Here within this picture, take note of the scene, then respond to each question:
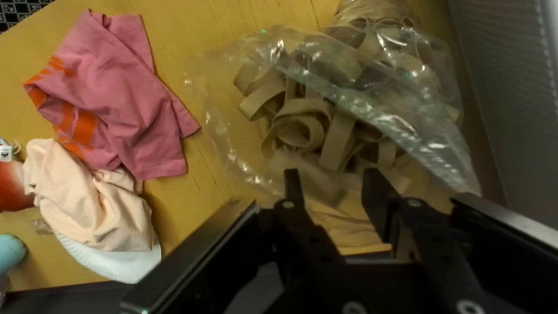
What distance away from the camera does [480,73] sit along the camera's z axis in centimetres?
28.5

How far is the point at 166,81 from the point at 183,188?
16.1cm

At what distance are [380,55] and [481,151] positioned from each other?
8.52 inches

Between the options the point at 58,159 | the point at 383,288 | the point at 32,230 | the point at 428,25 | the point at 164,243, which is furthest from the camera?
the point at 32,230

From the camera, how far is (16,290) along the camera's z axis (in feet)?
2.468

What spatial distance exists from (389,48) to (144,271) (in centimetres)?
56.1

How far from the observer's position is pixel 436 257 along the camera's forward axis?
0.082 m

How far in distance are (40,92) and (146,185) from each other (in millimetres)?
190

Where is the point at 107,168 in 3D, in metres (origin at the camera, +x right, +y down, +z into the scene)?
(-0.240, 0.016, 0.448)

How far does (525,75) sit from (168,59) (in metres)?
0.356

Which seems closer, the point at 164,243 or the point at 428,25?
the point at 428,25

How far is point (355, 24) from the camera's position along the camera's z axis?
22.9 cm

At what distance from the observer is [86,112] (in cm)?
38.8

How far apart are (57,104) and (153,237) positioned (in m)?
0.229

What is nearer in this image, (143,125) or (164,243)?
(143,125)

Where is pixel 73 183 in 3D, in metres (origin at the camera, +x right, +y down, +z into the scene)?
(-0.280, 0.037, 0.437)

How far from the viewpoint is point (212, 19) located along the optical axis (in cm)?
35.9

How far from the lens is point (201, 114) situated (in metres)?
0.417

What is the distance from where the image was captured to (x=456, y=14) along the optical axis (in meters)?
0.286

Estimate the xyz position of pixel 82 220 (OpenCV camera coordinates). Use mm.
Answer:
(-276, 90, 451)

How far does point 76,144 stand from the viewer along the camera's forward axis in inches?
16.73

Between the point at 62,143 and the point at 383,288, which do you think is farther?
the point at 62,143

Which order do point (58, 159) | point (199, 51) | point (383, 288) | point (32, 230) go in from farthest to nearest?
1. point (32, 230)
2. point (58, 159)
3. point (199, 51)
4. point (383, 288)
